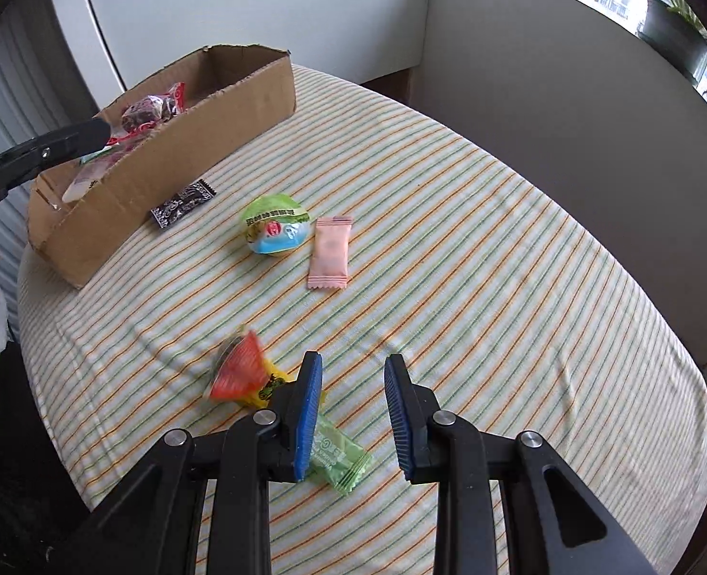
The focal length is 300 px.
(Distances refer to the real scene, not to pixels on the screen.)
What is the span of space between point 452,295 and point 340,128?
175 millimetres

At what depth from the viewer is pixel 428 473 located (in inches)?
2.54

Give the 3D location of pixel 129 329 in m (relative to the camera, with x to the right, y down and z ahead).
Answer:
(-0.148, 0.028, 0.152)

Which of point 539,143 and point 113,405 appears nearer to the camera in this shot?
point 113,405

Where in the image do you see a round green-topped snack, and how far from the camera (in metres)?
(276, 228), 0.166 metres

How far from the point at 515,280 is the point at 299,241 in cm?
14.0

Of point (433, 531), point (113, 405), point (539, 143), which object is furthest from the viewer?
point (539, 143)

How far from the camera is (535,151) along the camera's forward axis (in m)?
0.51

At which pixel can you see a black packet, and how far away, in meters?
[182,204], 0.200 meters

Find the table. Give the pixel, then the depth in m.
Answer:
(515, 271), 0.174 m

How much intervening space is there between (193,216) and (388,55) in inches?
23.25

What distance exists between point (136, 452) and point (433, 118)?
843 millimetres

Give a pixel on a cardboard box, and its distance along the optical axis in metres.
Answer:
(194, 142), 0.198 metres

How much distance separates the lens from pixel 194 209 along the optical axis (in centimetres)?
19.7

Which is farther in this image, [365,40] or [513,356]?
[365,40]

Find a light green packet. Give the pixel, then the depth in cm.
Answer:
(340, 456), 12.8 cm

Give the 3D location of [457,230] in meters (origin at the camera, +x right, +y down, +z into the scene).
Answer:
(0.070, -0.039, 0.187)

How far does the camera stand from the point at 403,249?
181 mm

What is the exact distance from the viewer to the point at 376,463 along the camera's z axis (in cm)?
12.7

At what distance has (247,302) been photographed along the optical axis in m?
0.17

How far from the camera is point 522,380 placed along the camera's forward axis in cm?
14.5

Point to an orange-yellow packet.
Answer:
[242, 372]

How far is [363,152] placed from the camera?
0.722 ft
